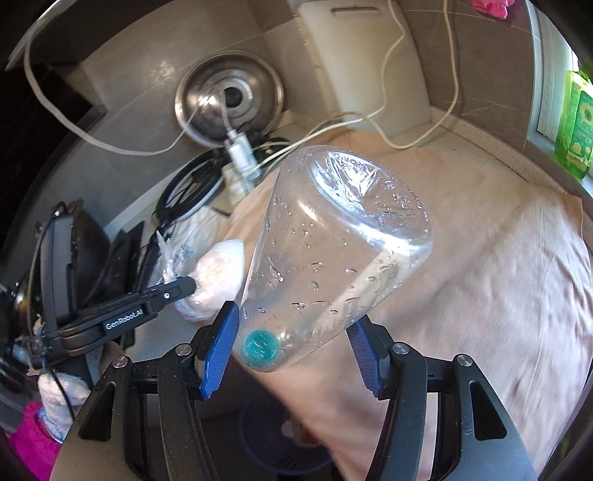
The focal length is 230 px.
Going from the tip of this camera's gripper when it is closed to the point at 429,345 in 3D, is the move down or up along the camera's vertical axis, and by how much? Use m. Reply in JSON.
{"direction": "down", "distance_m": 0.065}

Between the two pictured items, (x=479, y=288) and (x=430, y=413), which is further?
(x=479, y=288)

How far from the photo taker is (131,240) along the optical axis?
522 millimetres

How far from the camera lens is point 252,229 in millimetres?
379

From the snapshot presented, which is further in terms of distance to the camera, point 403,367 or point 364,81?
point 364,81

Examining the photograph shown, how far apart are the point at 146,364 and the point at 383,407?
0.670 feet

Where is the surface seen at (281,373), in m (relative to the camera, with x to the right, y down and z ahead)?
(-0.012, 0.142, 0.225)

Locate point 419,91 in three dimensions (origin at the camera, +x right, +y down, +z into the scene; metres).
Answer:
(0.314, -0.380, 0.401)

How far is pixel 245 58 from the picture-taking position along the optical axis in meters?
0.452

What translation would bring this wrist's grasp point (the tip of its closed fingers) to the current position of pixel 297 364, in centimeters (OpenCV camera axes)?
(0.5, 9.4, 9.7)

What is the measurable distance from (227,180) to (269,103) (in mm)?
288

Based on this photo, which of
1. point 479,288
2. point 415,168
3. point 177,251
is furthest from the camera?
point 177,251

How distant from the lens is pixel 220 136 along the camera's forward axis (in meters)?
0.558

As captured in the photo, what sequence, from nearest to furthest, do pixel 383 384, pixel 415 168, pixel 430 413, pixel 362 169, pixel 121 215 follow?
pixel 383 384 → pixel 362 169 → pixel 430 413 → pixel 415 168 → pixel 121 215

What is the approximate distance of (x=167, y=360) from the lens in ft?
0.216

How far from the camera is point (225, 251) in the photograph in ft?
0.702

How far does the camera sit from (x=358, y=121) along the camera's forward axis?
36.2cm

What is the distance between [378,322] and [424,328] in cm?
5.3

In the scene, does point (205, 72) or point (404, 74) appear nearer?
point (404, 74)

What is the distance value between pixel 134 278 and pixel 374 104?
0.642 metres

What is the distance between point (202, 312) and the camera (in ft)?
0.681

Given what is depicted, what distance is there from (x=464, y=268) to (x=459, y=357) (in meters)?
0.217

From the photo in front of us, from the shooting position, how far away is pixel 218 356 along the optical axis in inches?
3.18

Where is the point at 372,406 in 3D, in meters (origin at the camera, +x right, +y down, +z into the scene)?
(0.077, 0.156, 0.170)

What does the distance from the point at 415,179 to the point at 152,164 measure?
0.688 metres

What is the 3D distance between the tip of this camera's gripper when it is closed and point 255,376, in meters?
0.167

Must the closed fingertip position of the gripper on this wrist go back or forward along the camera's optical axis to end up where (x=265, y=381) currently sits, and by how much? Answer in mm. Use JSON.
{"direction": "forward", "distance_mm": 98}
